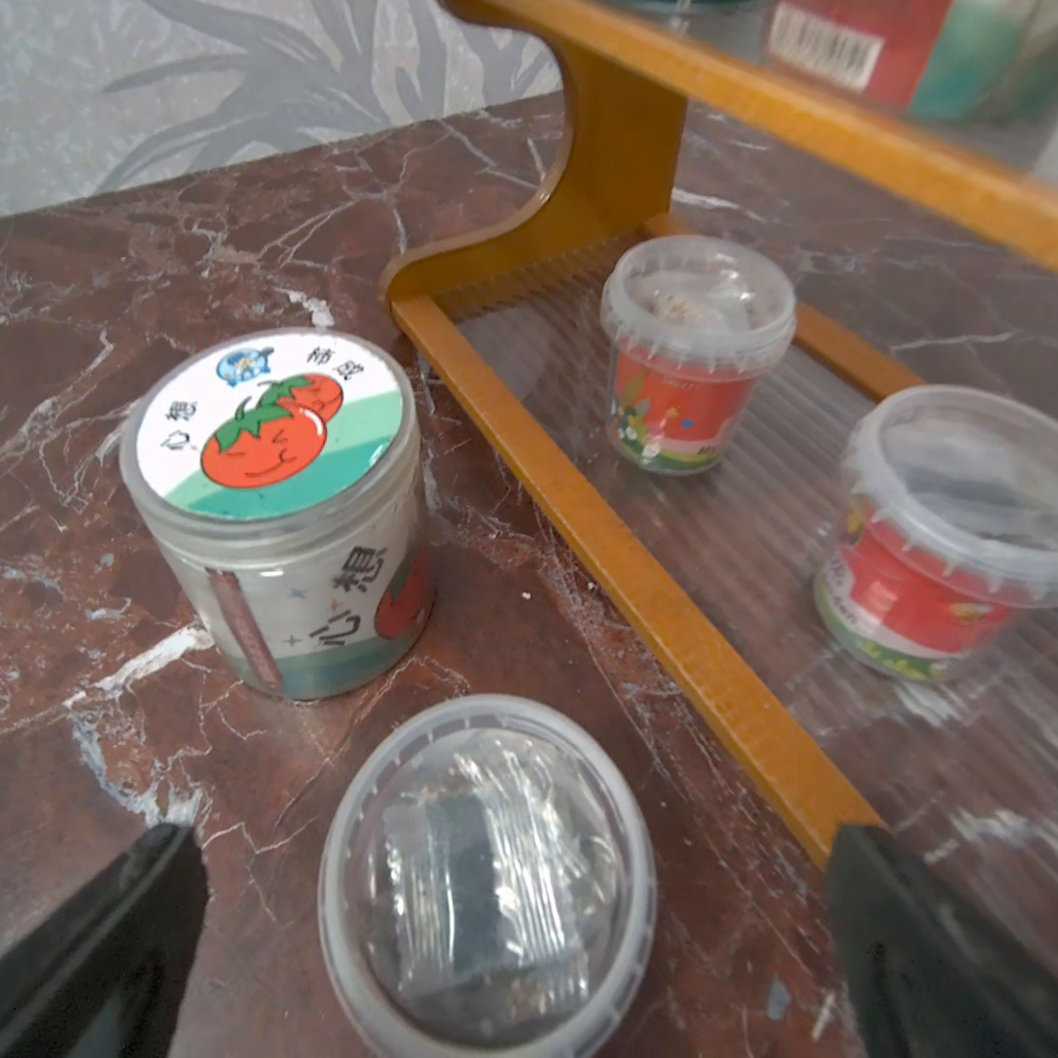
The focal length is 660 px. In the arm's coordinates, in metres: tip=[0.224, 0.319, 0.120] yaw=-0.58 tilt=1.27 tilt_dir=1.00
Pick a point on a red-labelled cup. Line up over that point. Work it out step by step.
Red-labelled cup: pixel (699, 360)
Going straight down, the gripper lands at: (517, 949)
Offset right in the image ≈ 0.061 m
Offset up in the image ≈ 0.156 m
Image right, in the arm's axes = (cos(yaw), sin(yaw)) = (cos(-0.58), sin(-0.58)) = (0.836, -0.548)
Image up, in the arm's axes = (-sin(yaw), cos(yaw)) = (0.548, 0.836)
Move = offset right * image right + offset up * image up = 0.061 * (0.836, -0.548) + 0.156 * (0.548, 0.836) = (0.136, 0.097) m
Target = tip + move = (0.224, 0.319) + (0.136, 0.097) = (0.360, 0.416) m
Length of the move = sqrt(0.136^2 + 0.097^2) = 0.167 m
Lined up before moving (within 0.02 m)? 0.167 >= 0.02, so no
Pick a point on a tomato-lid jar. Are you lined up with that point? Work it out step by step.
Tomato-lid jar: pixel (276, 513)
Going straight down, the gripper lands at: (517, 949)
Offset right in the image ≈ -0.063 m
Offset up in the image ≈ 0.081 m
Image right, in the arm's axes = (cos(yaw), sin(yaw)) = (cos(-0.58), sin(-0.58)) = (0.836, -0.548)
Image up, in the arm's axes = (-sin(yaw), cos(yaw)) = (0.548, 0.836)
Move = offset right * image right + offset up * image up = -0.063 * (0.836, -0.548) + 0.081 * (0.548, 0.836) = (-0.008, 0.102) m
Target = tip + move = (0.224, 0.319) + (-0.008, 0.102) = (0.216, 0.421) m
Length of the move = sqrt((-0.008)^2 + 0.102^2) = 0.102 m
Lined up (within 0.02 m)? 0.102 >= 0.02, so no
